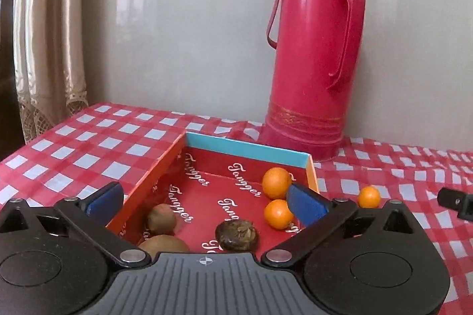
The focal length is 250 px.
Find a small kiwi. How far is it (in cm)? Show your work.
Position in the image: (160, 219)
Opposite edges: (146, 219), (176, 219)
Span in the image = 176 − 146 = 30 px
Actual span ≈ 3.0 cm
Depth = focal length × actual span / span in the image = 250 × 3.0 / 30 = 25.0 cm
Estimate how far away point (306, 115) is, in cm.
36.6
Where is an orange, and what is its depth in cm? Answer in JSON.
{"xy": [277, 214], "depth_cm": 24.1}
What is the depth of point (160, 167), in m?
0.27
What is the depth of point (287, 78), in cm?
37.4
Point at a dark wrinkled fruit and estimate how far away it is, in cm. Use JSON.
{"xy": [234, 235], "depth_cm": 21.3}
